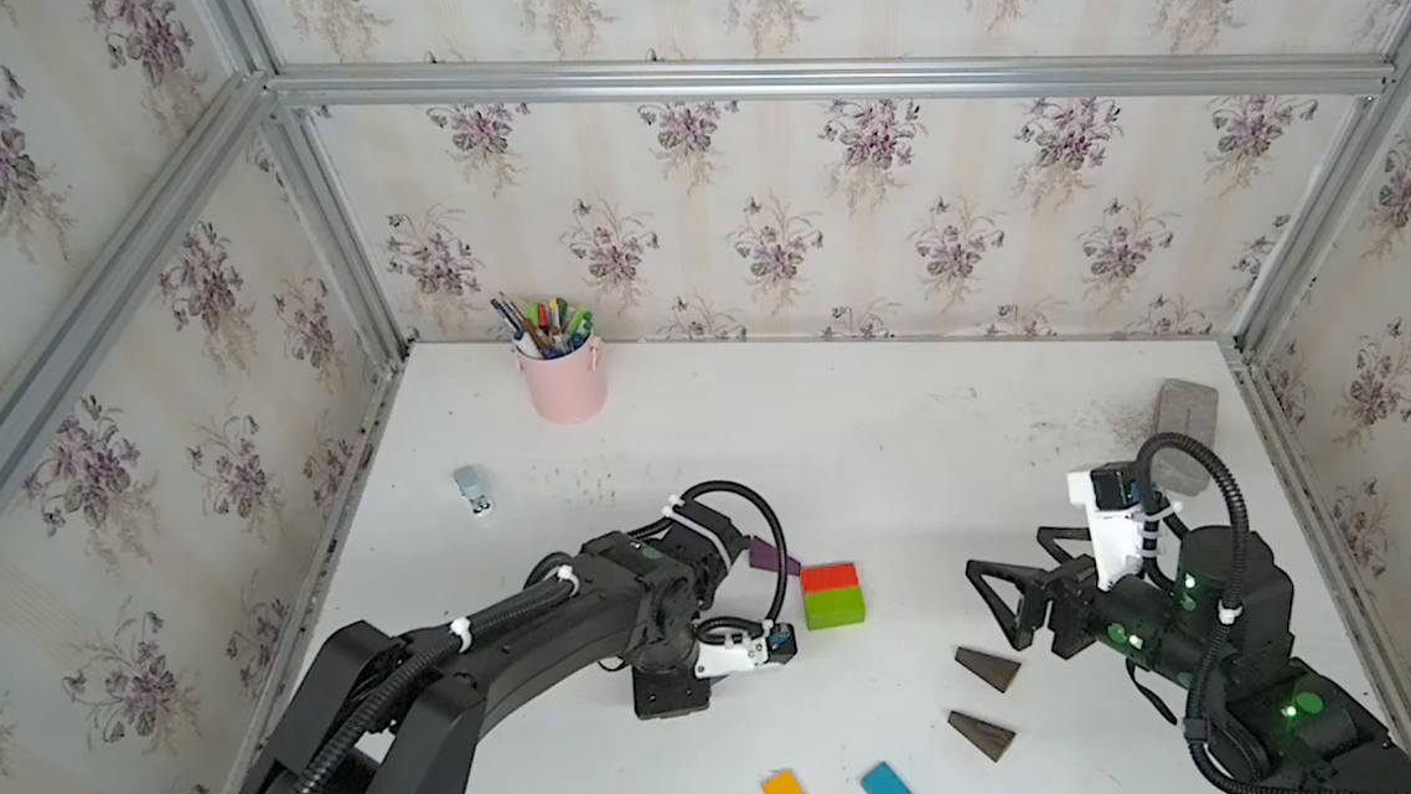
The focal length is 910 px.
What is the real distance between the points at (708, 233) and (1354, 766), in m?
0.874
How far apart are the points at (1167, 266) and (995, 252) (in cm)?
23.4
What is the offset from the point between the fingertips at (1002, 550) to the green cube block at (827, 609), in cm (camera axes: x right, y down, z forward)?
-14.2, 8.8, 19.1
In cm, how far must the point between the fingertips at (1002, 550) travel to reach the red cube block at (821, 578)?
26.2
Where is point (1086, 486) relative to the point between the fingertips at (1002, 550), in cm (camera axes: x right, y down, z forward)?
4.3, -5.9, -9.0
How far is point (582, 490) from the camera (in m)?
1.070
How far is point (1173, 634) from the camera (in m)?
0.638
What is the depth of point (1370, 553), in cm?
104.9
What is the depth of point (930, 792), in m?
0.859
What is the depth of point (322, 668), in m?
0.467
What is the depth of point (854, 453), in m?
1.111
